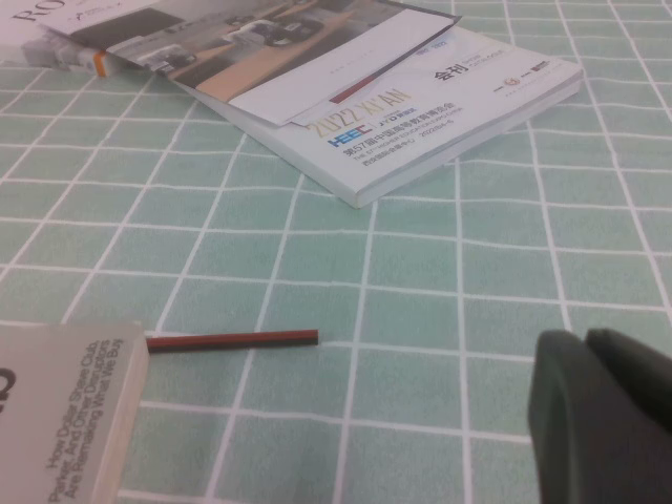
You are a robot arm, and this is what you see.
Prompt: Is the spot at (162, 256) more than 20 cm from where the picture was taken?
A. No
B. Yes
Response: B

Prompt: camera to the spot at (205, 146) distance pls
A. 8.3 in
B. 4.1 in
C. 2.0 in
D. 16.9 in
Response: D

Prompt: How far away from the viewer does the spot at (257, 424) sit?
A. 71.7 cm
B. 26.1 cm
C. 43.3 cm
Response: B

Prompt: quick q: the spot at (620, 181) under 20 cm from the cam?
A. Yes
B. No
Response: B

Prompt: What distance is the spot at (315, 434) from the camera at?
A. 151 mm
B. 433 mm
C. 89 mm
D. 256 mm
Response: D

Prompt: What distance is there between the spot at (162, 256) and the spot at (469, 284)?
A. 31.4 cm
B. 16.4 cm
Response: B

